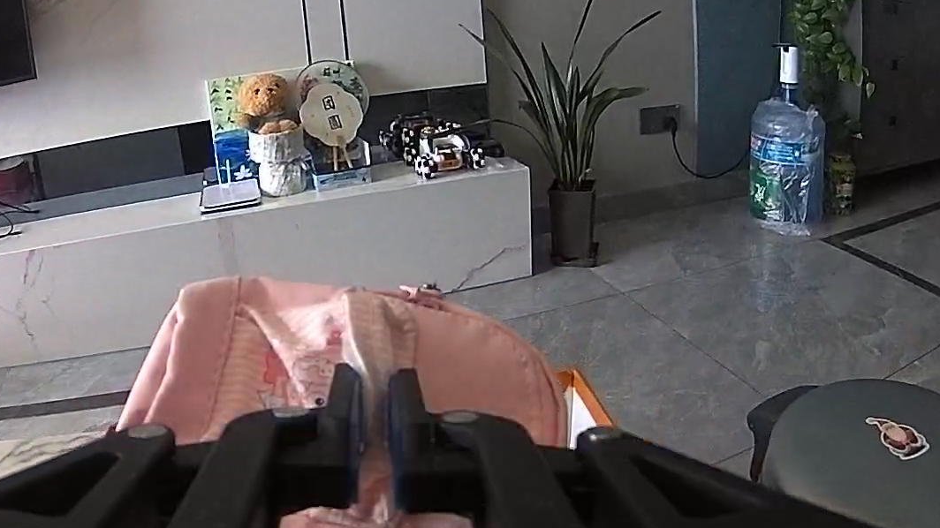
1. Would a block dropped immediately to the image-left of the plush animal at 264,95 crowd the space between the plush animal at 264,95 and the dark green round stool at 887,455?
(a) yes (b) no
b
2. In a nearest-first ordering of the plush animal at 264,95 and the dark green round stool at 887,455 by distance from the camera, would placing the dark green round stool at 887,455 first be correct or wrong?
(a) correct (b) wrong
a
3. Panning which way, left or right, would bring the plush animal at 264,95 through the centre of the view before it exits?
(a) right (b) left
b
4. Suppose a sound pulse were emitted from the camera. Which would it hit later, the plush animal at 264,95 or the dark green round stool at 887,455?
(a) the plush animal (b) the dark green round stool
a
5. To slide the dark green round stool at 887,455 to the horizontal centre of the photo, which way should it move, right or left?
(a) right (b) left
b
